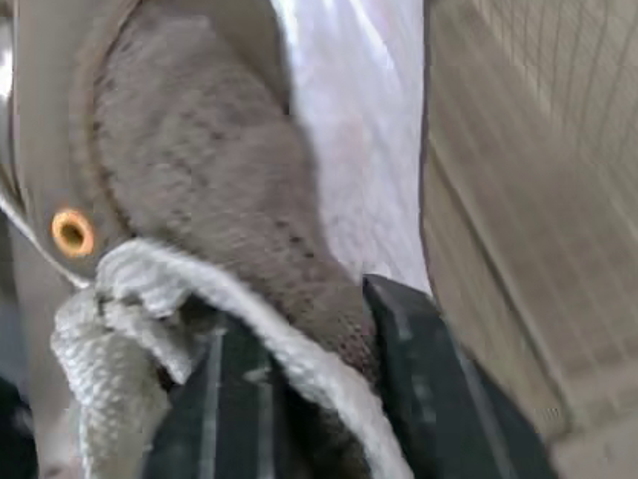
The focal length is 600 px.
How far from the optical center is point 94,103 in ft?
0.316

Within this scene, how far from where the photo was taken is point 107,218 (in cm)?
9.5

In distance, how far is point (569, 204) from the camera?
298 millimetres

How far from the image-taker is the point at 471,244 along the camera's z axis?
309 mm

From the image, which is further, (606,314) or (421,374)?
(606,314)

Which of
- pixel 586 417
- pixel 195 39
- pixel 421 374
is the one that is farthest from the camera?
pixel 586 417

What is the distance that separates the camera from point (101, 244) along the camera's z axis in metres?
0.097

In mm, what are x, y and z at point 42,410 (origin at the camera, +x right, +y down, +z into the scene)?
(-172, 106, 355)

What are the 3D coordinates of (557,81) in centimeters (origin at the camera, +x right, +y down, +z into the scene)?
(12.1, -8.0, 31.5)

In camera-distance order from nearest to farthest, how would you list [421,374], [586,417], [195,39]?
[421,374] → [195,39] → [586,417]

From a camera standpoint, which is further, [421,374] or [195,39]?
[195,39]

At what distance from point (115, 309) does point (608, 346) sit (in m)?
0.250

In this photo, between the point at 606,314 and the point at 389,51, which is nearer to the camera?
the point at 389,51

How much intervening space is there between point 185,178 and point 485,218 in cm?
24.6

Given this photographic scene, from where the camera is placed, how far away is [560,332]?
0.923 ft

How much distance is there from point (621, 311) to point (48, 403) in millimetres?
320

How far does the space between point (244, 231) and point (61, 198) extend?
4.0 cm

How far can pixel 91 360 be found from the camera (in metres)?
0.084

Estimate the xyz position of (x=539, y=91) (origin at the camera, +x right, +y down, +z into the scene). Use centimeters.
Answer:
(11.3, -7.6, 31.8)

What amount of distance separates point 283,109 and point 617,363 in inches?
8.90

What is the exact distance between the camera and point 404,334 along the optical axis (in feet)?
0.239

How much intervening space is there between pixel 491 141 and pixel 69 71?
0.849 feet

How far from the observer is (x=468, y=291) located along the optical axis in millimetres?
301
